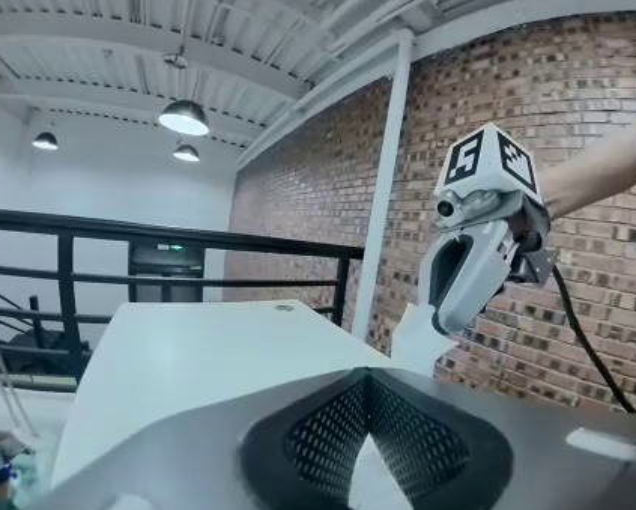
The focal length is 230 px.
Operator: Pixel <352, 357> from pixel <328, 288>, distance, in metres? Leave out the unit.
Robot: 1.363
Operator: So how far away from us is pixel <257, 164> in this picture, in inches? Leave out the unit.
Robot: 160.5
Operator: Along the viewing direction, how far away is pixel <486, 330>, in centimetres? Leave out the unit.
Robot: 80.1
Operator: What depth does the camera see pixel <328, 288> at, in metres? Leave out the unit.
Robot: 1.860
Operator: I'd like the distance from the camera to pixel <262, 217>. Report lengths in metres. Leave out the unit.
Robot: 3.466
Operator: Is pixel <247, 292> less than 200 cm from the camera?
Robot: no
